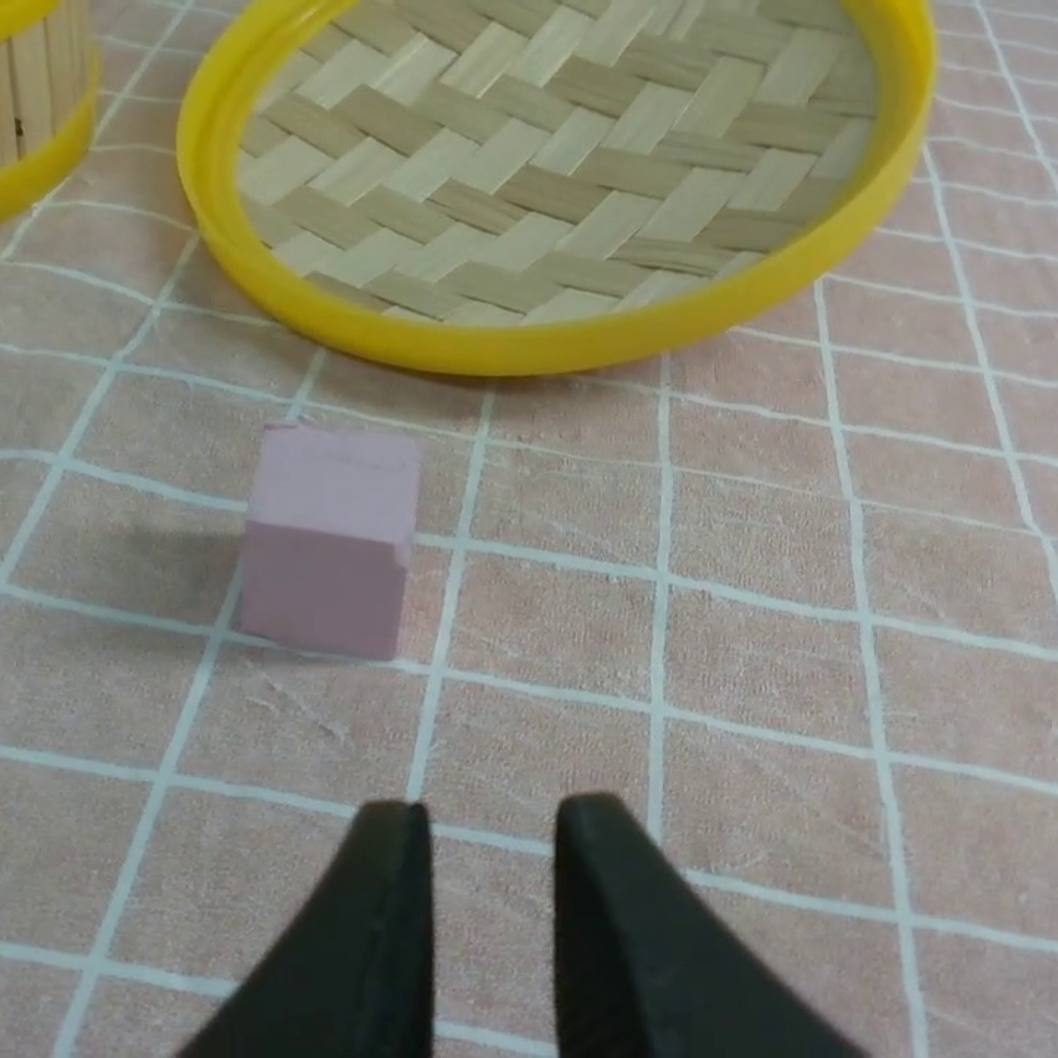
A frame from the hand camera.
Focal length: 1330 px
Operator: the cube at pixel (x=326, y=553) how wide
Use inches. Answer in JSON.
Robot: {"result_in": 1.3}
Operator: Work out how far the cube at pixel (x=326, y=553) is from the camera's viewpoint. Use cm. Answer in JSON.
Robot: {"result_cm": 26.6}
